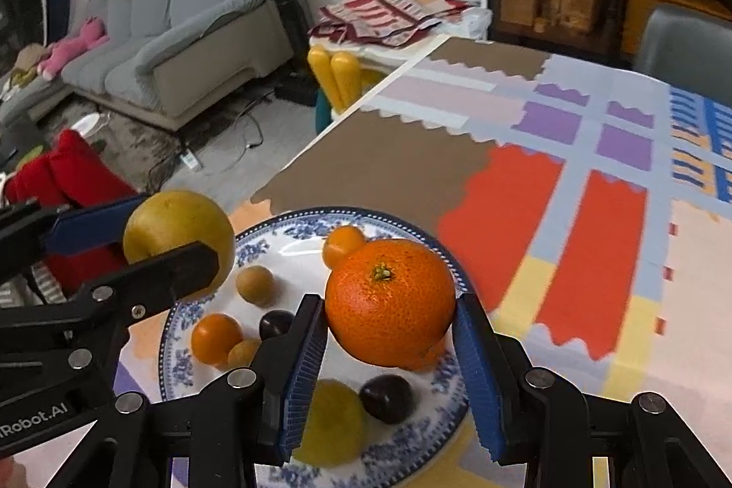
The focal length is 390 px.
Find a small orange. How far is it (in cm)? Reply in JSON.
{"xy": [343, 238], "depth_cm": 27.0}
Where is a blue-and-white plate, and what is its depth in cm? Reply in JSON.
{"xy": [286, 244], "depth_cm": 29.9}
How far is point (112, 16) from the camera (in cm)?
247.6
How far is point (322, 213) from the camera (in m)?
0.312
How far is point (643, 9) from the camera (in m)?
0.845
